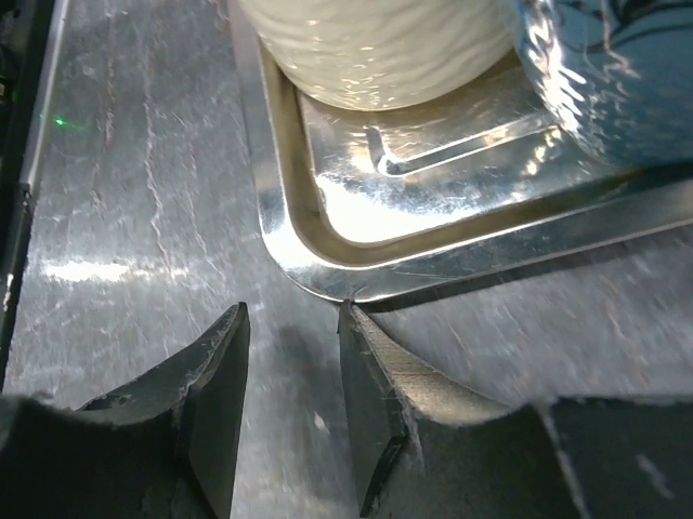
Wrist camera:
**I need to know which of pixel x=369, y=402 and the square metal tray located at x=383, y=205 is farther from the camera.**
the square metal tray located at x=383, y=205

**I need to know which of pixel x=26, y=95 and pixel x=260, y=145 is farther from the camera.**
pixel x=26, y=95

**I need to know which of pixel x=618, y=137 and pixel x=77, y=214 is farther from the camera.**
pixel x=77, y=214

